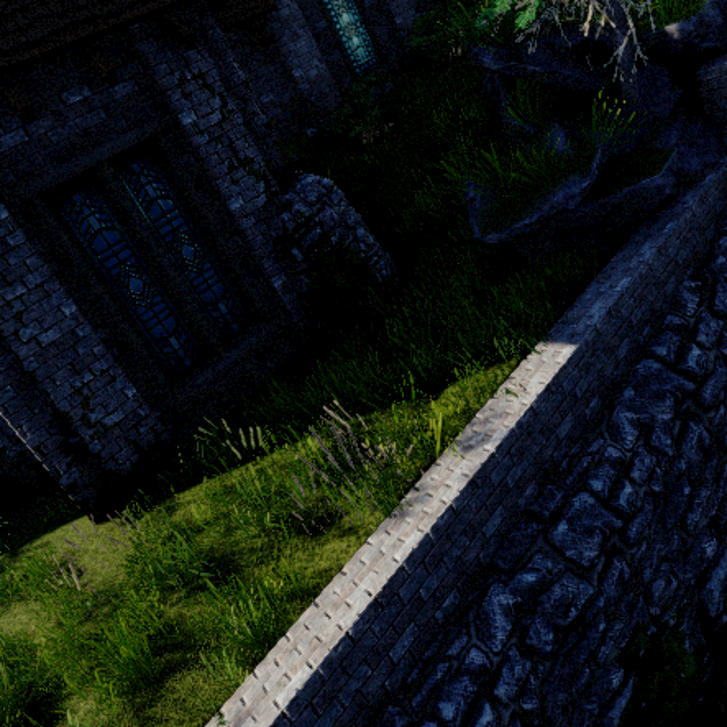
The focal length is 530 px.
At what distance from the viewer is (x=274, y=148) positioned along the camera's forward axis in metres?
8.66

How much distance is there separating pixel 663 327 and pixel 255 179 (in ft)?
21.0

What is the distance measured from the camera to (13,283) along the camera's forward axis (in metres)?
6.33

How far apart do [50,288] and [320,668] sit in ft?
18.3

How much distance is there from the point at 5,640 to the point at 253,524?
3.16m

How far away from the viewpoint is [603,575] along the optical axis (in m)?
6.13

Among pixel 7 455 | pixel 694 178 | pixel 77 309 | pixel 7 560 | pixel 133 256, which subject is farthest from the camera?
pixel 7 455

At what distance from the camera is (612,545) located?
628cm

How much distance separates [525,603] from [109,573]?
4.91m

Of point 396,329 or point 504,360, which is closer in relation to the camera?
point 504,360

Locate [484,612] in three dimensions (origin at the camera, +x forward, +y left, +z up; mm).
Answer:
(5655, -1133, -2383)

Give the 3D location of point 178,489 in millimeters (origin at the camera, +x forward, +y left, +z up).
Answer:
(7594, 2712, -1793)

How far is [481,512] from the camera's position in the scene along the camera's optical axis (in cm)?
577

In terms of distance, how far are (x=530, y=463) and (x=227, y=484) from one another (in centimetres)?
383

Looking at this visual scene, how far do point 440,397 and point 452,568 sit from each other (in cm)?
218

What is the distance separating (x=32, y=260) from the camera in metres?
6.42

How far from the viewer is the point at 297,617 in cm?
531

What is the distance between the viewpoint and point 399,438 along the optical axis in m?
6.64

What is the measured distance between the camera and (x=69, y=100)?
21.5 ft

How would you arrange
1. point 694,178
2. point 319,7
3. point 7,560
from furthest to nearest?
point 319,7
point 694,178
point 7,560

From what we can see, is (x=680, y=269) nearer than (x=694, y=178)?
Yes

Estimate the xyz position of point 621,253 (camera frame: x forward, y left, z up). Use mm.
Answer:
(7872, -3628, 1627)

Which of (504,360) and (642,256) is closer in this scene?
(504,360)
